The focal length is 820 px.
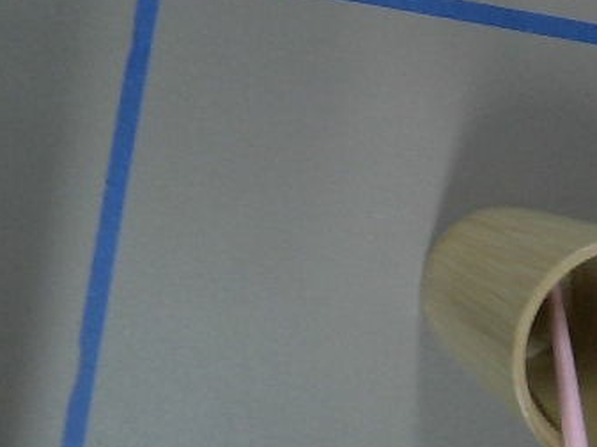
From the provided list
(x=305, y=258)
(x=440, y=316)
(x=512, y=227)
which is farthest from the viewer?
(x=305, y=258)

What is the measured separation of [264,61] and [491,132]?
11.4 centimetres

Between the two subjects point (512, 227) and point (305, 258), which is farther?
point (305, 258)

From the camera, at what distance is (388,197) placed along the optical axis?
0.391 m

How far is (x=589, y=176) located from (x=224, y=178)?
0.178m

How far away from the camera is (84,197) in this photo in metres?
0.377

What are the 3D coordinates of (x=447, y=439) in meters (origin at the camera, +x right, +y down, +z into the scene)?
(0.072, 0.103, 0.407)

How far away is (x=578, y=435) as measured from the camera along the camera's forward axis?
0.274 metres

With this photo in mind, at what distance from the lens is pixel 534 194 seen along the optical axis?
15.66 inches

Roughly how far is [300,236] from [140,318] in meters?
0.083

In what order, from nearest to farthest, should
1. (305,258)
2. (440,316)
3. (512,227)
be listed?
(512,227) → (440,316) → (305,258)

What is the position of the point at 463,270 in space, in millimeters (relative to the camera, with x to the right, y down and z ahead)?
(69, 19, 343)

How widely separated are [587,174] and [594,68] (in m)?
0.052

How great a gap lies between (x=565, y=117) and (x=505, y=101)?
0.031 metres

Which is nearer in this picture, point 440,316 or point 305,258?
point 440,316

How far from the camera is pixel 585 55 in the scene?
393 millimetres

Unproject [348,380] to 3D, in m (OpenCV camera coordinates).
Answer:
(0.024, 0.074, 0.398)

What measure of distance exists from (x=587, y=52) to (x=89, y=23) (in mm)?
238

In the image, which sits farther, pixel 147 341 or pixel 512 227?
pixel 147 341

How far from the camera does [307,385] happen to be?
15.62 inches

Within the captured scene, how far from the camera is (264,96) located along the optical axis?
0.380 metres

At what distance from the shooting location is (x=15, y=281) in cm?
37.8

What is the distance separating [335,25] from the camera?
14.93 inches
